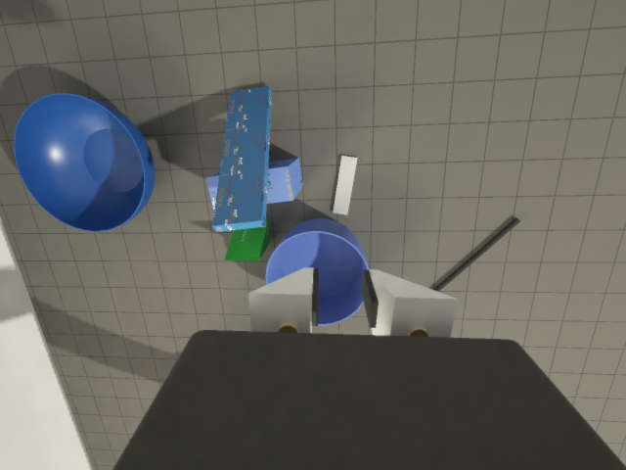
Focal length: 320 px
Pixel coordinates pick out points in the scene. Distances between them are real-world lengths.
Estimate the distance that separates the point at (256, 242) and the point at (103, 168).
0.217 meters
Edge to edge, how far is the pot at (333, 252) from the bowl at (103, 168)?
0.154 meters
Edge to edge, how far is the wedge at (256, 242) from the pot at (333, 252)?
0.011 meters
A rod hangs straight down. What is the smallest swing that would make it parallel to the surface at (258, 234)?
29°
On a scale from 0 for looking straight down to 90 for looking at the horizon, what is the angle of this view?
20°
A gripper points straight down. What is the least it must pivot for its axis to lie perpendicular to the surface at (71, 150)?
34°
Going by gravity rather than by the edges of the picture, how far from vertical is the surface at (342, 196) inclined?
90°
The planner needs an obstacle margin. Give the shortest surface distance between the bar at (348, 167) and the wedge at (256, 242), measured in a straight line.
0.083 meters
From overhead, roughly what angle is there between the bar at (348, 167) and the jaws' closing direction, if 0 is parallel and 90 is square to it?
84°
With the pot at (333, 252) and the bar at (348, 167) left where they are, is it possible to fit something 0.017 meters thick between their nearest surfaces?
no
